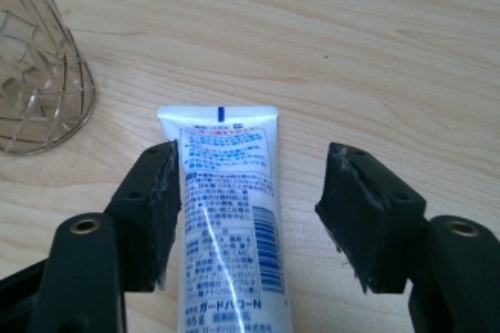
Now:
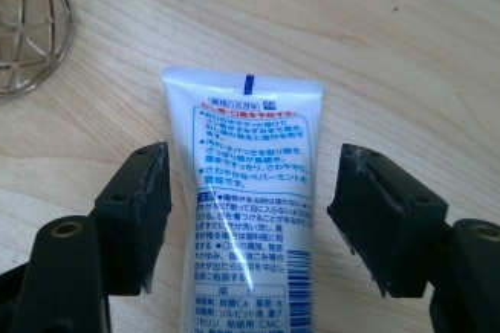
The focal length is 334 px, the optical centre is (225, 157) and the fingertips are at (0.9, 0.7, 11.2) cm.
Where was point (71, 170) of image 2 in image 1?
[94, 191]
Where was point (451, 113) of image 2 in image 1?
[381, 118]
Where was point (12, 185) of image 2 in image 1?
[50, 207]
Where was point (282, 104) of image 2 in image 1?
[247, 124]
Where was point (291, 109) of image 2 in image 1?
[253, 126]
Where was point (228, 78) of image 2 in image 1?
[205, 110]
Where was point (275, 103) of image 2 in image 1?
[242, 124]
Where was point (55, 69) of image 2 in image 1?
[83, 125]
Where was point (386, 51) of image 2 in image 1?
[323, 83]
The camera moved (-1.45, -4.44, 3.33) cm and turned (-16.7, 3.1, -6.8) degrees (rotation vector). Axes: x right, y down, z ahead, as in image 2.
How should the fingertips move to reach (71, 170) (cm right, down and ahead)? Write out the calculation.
Match in image 1: (94, 191)
Lens distortion: small
With the camera's turn undone = (94, 191) rotated by (16.7, -3.1, 6.8) degrees = (72, 75)
Disparity in y = 75 - 170 = -95 px
Pixels from centre = 75 - 157 = -82 px
Depth = (focal length * move down - pixels from centre * move ahead) / disparity = (334 * (-4.44) - (-82) * 3.33) / (-95) = (-1482.96 - (-273.06)) / (-95) = -1209.9 / (-95) = 12.7 cm
Right of the camera = (x - centre x) * depth / focal length = (71 - 225) * 12.7 / 334 = -5.9 cm
Down from the camera = (y - centre y) * depth / focal length = (170 - 157) * 12.7 / 334 = 0.5 cm
From the fingertips = (right, down, depth) - fingertips = (-5.9, 0.5, 12.7) - (0.9, 0.7, 11.2) = (-6.8, -0.2, 1.5) cm
Between the fingers? no
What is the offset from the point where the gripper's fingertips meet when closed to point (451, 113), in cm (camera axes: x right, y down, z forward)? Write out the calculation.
Match in image 1: (381, 118)
Lens distortion: small
With the camera's turn undone = (381, 118) rotated by (16.7, -3.1, 6.8) degrees = (379, 35)
Disparity in y = 35 - 113 = -78 px
Pixels from centre = 35 - 157 = -122 px
Depth = (focal length * move down - pixels from centre * move ahead) / disparity = (334 * (-4.44) - (-122) * 3.33) / (-78) = (-1482.96 - (-406.26)) / (-78) = -1076.7 / (-78) = 13.8 cm
Right of the camera = (x - centre x) * depth / focal length = (451 - 225) * 13.8 / 334 = 9.3 cm
Down from the camera = (y - centre y) * depth / focal length = (113 - 157) * 13.8 / 334 = -1.8 cm
From the fingertips = (right, down, depth) - fingertips = (9.3, -1.8, 13.8) - (0.9, 0.7, 11.2) = (8.4, -2.5, 2.6) cm
Between the fingers? no
